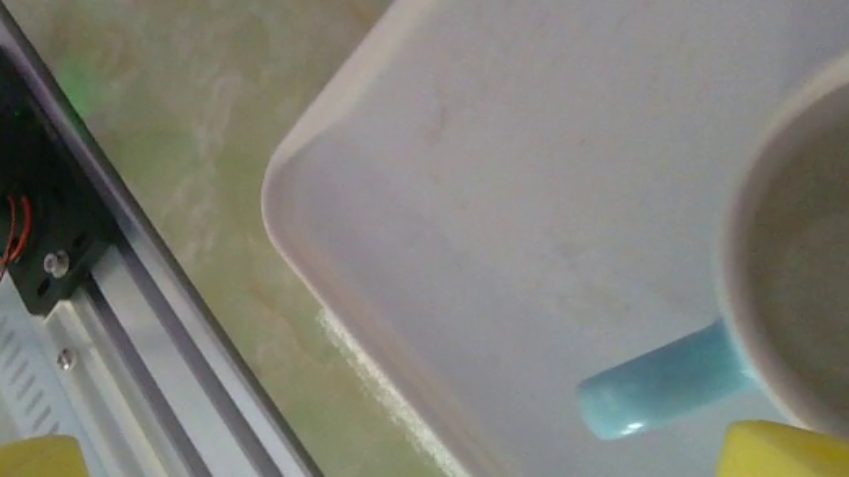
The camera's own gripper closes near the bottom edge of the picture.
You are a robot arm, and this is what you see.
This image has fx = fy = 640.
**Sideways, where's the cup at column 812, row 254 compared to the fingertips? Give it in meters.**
0.127 m to the right

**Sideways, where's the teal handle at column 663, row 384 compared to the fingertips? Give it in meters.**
0.051 m to the right

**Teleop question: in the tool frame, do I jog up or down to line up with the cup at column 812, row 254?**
down

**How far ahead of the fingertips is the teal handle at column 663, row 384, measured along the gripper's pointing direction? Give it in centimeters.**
roughly 2.7 cm

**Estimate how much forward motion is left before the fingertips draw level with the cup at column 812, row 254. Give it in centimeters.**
roughly 9.9 cm

